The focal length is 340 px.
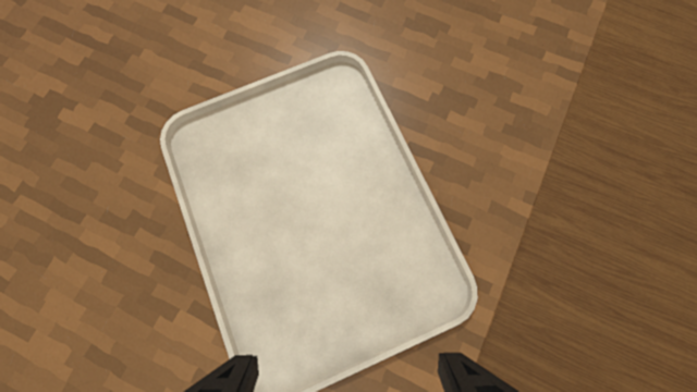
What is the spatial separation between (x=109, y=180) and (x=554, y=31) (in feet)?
1.757

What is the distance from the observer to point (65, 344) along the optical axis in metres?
0.328

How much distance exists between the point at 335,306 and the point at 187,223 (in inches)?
6.69

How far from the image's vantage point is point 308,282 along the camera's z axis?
0.334 metres

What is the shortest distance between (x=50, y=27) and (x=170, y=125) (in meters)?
0.220

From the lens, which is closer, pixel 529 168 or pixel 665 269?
pixel 529 168

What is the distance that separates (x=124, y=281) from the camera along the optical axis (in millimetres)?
341

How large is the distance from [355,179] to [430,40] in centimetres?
19.2

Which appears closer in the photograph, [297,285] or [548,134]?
[297,285]

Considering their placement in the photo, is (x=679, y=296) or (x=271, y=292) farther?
(x=679, y=296)

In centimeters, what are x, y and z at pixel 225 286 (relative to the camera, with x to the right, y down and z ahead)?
(-12.2, 9.1, 33.5)

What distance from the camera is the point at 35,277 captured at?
34.3cm

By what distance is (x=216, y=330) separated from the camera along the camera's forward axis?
1.078 ft

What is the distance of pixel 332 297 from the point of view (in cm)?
33.1

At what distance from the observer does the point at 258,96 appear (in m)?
0.381

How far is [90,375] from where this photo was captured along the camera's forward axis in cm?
32.2

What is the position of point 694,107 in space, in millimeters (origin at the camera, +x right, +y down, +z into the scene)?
(1060, -272, 1028)
